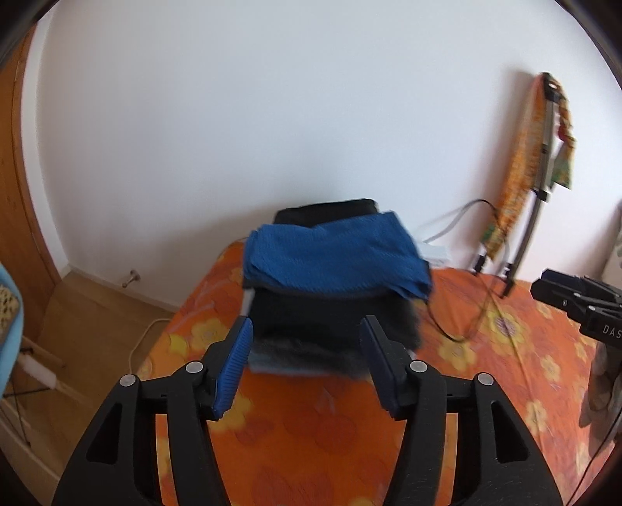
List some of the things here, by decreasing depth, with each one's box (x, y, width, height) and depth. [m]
- blue folded cloth: [243, 212, 189, 88], 0.283 m
- gray folded cloth: [248, 339, 121, 40], 0.266 m
- black folded cloth: [248, 199, 173, 178], 0.242 m

